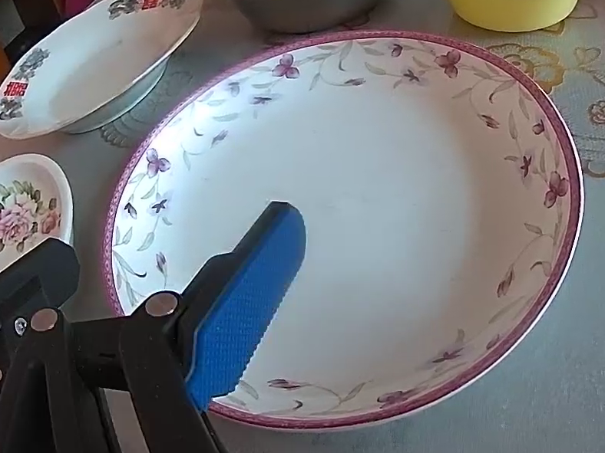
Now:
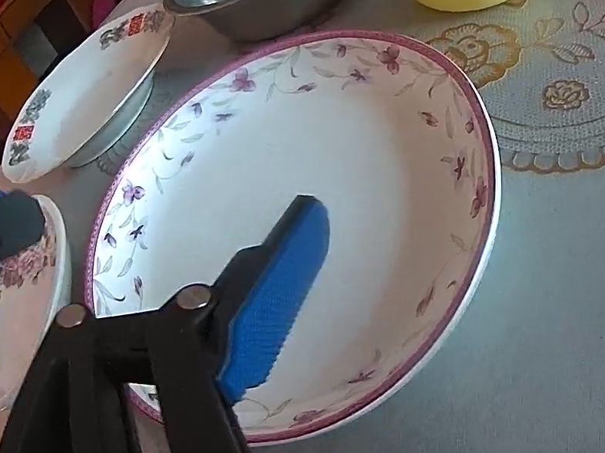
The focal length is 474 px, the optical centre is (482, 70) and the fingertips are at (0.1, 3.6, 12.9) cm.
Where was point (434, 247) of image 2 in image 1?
[508, 235]
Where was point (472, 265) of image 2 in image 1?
[565, 245]
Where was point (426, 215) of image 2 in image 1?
[493, 207]
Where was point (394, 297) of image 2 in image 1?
[466, 281]
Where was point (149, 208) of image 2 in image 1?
[174, 183]
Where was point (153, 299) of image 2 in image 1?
[171, 282]
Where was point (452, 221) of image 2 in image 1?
[523, 211]
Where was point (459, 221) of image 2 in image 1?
[532, 211]
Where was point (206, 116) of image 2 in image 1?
[243, 96]
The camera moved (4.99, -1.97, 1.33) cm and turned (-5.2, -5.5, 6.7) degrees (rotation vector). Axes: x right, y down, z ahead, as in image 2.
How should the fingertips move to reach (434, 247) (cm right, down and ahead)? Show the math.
In image 1: (508, 235)
Lens distortion: small
Without the rotation = (508, 235) rotated by (5.2, 5.5, -6.7) degrees = (569, 183)
Shift in x = 569 - 434 = 135 px
Pixels from centre = 569 - 482 = 87 px
Depth = (focal length * move right - pixels from centre * move ahead) / shift = (474 * 4.99 - 87 * 1.33) / 135 = (2365.26 - 115.71) / 135 = 2249.55 / 135 = 16.7 cm
Right of the camera ~ -1.8 cm
Down from the camera ~ 6.6 cm
From the fingertips = (right, down, depth) - fingertips = (-1.8, 6.6, 16.7) - (0.1, 3.6, 12.9) = (-1.9, 3.0, 3.8) cm
Is that point where the fingertips would close? no
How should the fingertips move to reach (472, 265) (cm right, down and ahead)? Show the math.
In image 1: (565, 245)
Lens distortion: small
Without the rotation = (565, 245) rotated by (5.2, 5.5, -6.7) degrees = (627, 188)
Shift in x = 627 - 472 = 155 px
Pixels from centre = 627 - 482 = 145 px
Depth = (focal length * move right - pixels from centre * move ahead) / shift = (474 * 4.99 - 145 * 1.33) / 155 = (2365.26 - 192.85) / 155 = 2172.41 / 155 = 14.0 cm
Right of the camera ~ -0.3 cm
Down from the camera ~ 6.2 cm
From the fingertips = (right, down, depth) - fingertips = (-0.3, 6.2, 14.0) - (0.1, 3.6, 12.9) = (-0.4, 2.6, 1.1) cm
Is that point where the fingertips would close? no
